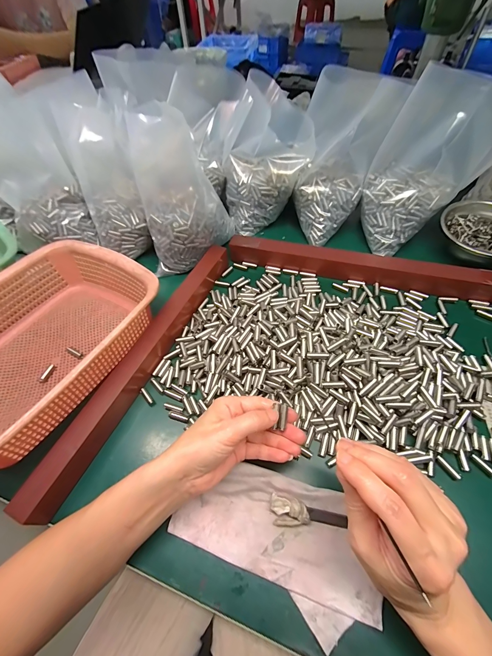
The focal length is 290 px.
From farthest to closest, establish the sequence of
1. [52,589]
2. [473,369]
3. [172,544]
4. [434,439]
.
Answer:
[473,369]
[434,439]
[172,544]
[52,589]

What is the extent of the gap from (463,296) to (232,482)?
1.286 feet

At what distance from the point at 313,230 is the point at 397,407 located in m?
0.306

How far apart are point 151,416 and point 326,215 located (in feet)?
1.300

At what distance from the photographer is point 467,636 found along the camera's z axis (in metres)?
0.181

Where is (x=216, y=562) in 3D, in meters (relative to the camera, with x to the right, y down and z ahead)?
(-0.027, 0.212, 0.261)

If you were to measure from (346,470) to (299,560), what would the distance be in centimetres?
13.8

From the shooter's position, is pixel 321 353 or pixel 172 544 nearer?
pixel 172 544

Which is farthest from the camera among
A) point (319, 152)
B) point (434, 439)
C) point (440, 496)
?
point (319, 152)

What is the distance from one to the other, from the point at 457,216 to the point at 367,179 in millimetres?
160

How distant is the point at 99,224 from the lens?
1.516 ft

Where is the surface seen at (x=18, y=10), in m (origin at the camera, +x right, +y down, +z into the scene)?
(-0.768, -1.073, 0.974)

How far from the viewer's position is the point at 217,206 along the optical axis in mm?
442

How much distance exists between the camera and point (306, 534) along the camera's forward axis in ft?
0.877

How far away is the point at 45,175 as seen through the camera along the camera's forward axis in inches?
17.46

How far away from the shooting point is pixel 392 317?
1.306 feet

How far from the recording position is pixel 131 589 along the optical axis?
0.362 meters

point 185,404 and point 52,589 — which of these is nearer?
point 52,589

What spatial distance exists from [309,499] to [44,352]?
38.9 cm

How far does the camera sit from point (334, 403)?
32.4 centimetres

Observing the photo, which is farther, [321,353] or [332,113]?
[332,113]

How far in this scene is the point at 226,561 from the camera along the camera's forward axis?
0.260 m

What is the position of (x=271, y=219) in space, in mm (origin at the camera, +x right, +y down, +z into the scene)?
(46, -196, 521)
